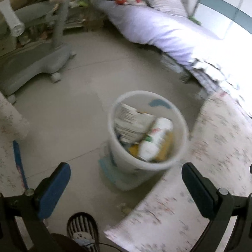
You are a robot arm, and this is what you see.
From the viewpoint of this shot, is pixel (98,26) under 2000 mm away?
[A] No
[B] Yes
[B] Yes
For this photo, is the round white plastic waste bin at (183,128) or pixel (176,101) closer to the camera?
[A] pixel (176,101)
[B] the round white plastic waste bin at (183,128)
[B] the round white plastic waste bin at (183,128)
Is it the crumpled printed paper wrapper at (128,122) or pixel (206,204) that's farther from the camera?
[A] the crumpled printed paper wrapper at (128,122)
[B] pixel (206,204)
[A] the crumpled printed paper wrapper at (128,122)
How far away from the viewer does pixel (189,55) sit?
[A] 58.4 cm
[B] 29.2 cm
[A] 58.4 cm
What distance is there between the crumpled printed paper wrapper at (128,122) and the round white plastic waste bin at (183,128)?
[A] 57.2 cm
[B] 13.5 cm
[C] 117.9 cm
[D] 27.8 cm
[B] 13.5 cm
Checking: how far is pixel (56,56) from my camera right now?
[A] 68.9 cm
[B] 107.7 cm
[A] 68.9 cm
